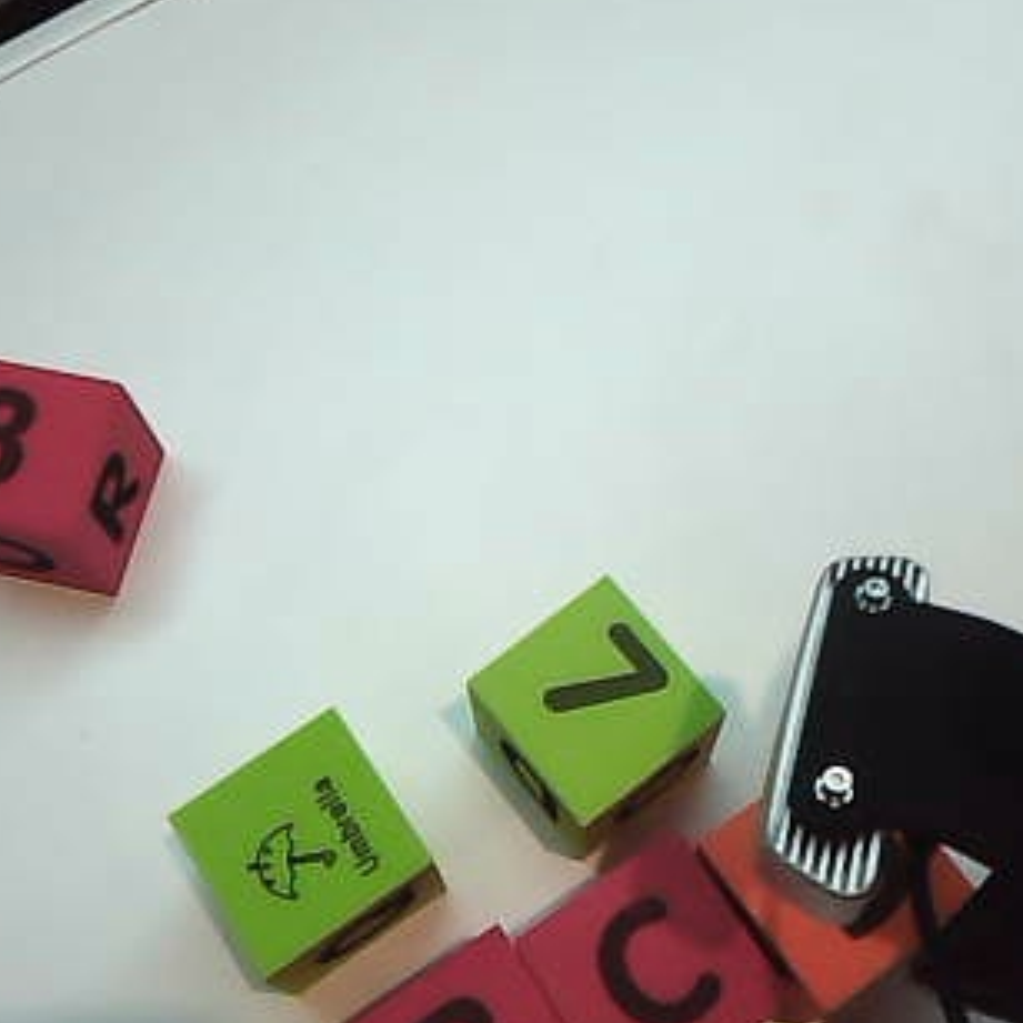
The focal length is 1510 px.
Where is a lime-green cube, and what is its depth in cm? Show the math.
Location: (594, 711)
Edge pixels: (529, 632), (655, 791)
Size in the image = √((655 − 529)² + (791 − 632)²) = 203 px
Actual size ≈ 5.4 cm
Distance from the camera = focal length × actual size ÷ size in the image = 1510 × 5.4 ÷ 203 = 40.2 cm
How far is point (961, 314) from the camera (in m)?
0.496
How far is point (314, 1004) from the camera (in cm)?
42.5
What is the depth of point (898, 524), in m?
0.470
